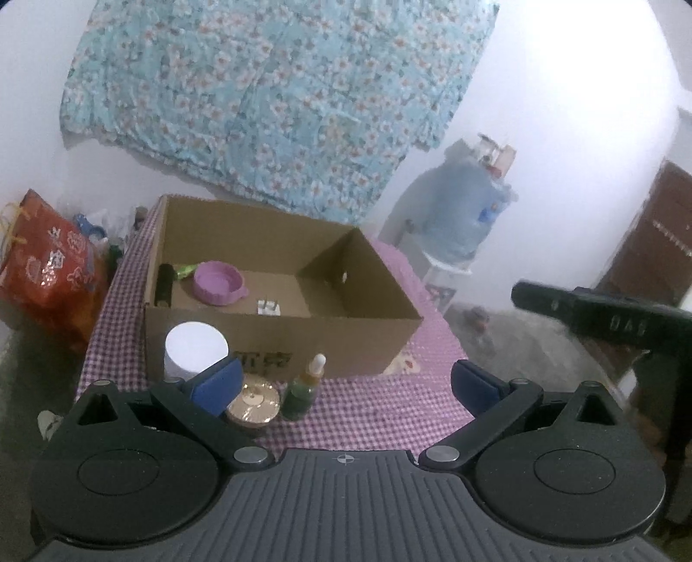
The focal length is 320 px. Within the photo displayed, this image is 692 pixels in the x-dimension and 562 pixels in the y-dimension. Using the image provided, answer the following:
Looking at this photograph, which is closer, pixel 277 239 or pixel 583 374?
pixel 277 239

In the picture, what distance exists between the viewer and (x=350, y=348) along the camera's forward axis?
14.31 inches

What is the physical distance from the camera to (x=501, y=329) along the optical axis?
6.121 ft

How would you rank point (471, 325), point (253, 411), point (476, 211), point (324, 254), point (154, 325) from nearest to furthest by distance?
point (154, 325) < point (253, 411) < point (324, 254) < point (476, 211) < point (471, 325)

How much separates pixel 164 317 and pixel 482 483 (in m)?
0.257

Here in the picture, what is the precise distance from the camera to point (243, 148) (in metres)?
0.962

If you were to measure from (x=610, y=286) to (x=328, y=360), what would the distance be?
292.2 centimetres

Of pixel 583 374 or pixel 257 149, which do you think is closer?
pixel 257 149

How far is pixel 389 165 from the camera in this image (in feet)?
3.804

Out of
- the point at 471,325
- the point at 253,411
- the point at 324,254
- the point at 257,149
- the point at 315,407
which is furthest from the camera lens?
the point at 471,325

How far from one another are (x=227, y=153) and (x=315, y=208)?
1.272 feet

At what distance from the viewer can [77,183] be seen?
2.651 ft

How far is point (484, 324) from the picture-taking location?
5.606 feet

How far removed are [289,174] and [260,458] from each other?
3.643 ft

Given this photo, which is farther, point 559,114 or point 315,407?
point 559,114

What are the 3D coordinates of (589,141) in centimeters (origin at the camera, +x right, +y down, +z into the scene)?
(137.7, -82.1, 132.8)

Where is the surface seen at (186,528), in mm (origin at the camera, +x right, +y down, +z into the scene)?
(-28, 42, 38)

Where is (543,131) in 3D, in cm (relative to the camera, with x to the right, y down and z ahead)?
(94.5, -74.3, 122.8)

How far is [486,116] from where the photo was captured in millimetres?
1126

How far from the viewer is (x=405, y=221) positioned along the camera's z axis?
4.462 feet

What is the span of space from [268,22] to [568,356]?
271.9 cm

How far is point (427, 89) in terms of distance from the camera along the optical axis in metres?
0.999

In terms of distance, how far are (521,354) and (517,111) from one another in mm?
1363
